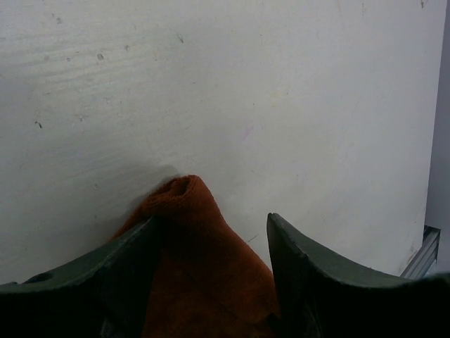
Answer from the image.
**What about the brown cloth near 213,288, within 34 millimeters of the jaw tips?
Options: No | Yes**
No

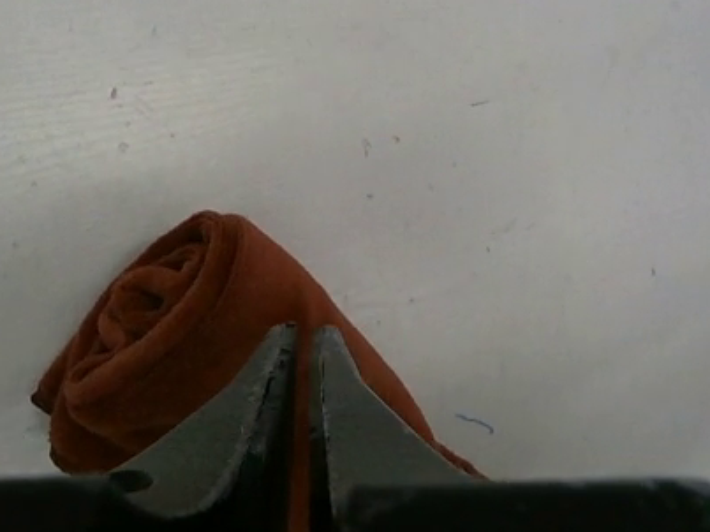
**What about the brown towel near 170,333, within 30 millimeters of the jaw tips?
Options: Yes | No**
No

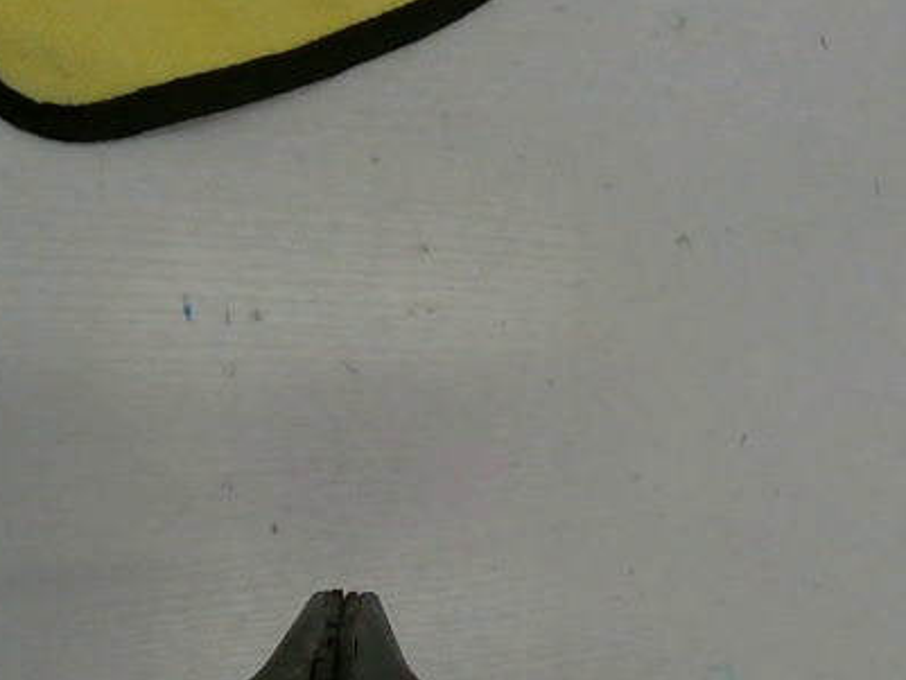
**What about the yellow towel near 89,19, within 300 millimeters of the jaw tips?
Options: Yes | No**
Yes

